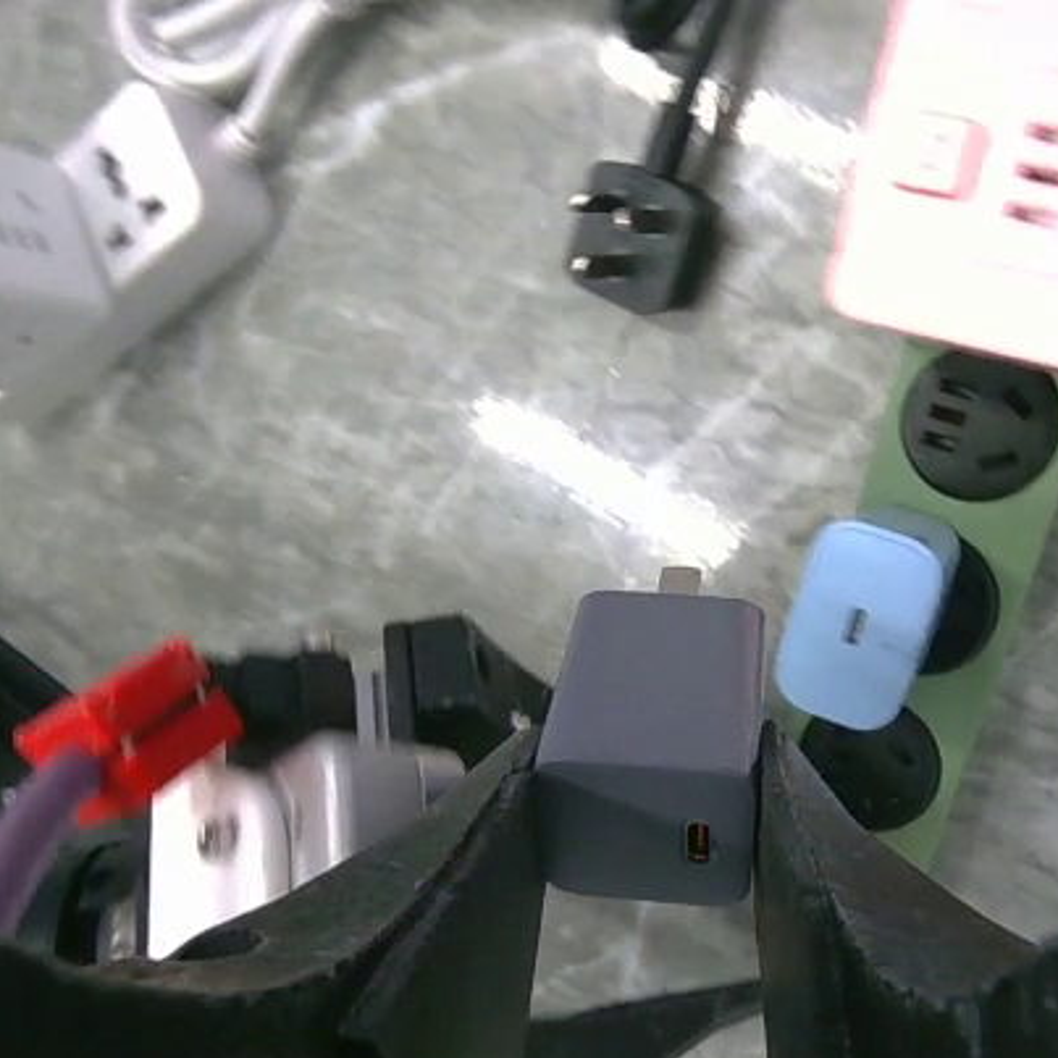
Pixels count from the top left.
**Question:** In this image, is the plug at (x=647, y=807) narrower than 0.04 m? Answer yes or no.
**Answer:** yes

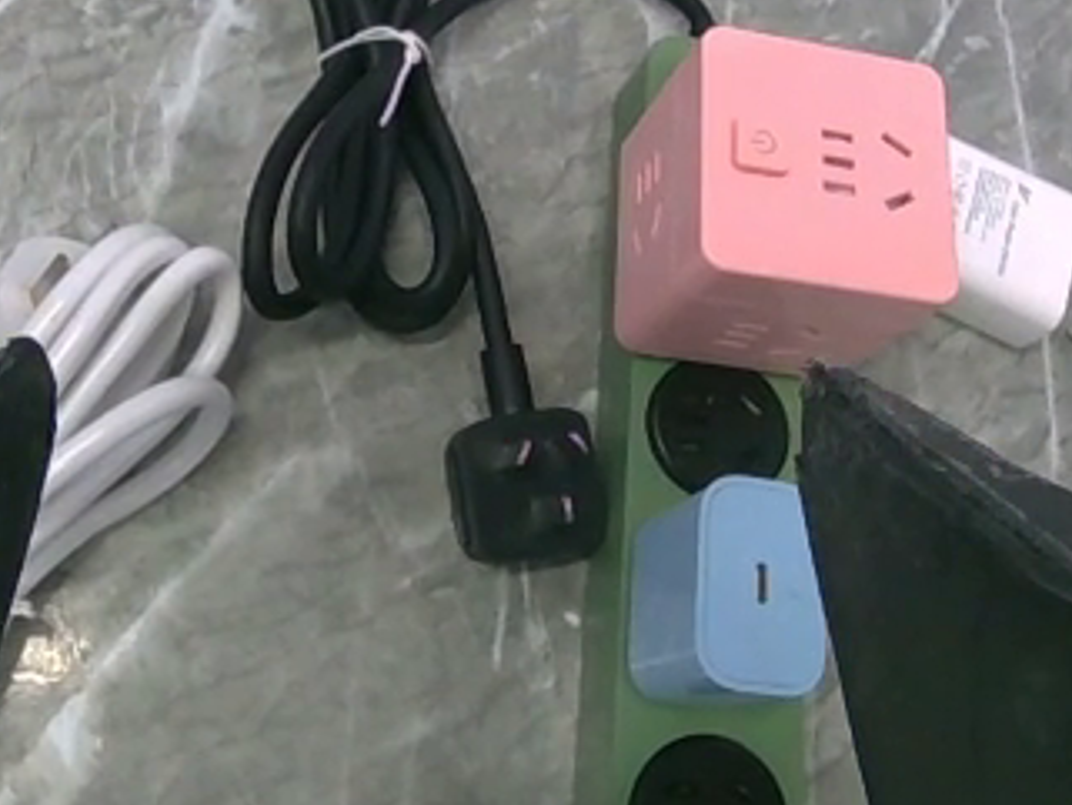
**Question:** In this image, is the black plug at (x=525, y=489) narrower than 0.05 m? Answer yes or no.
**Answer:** yes

